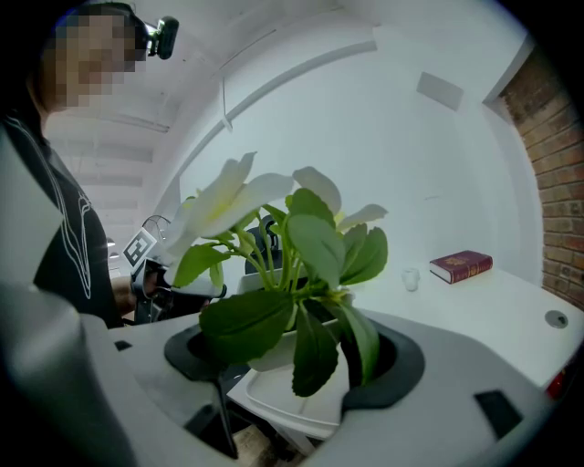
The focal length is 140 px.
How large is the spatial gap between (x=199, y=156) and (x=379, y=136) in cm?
146.5

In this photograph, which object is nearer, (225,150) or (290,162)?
(290,162)

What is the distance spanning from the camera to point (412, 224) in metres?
0.47

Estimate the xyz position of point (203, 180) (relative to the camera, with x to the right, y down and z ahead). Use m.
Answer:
(-0.779, -0.495, 1.054)

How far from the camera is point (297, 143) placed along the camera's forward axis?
2.181 ft

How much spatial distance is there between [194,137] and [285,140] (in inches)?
42.78

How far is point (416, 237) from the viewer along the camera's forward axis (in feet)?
1.51

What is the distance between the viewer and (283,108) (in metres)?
0.68

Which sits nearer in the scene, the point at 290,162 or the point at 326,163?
the point at 326,163

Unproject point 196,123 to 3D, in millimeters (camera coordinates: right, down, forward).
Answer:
(-990, -1171, 1024)

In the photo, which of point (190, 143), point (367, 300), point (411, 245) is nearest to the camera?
point (367, 300)

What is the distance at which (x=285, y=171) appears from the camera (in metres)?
0.71

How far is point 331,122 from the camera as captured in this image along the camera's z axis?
0.58 meters

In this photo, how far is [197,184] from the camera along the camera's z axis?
1.11 m

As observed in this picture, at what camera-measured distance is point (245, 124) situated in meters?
0.81

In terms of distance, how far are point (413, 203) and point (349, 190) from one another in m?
0.29

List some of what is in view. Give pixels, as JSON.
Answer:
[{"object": "potted flower", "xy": [289, 261]}, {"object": "tray", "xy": [307, 406]}]

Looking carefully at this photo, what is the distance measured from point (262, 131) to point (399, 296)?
3.605 feet
